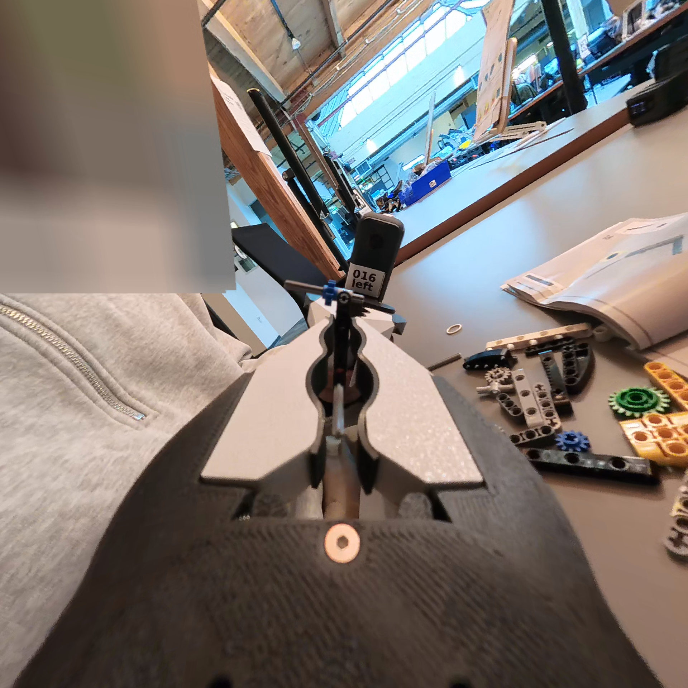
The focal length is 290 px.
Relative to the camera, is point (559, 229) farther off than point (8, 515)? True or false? true
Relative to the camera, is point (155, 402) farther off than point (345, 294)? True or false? true
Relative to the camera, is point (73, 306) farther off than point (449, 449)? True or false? true
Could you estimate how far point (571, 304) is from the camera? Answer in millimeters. roughly 204mm
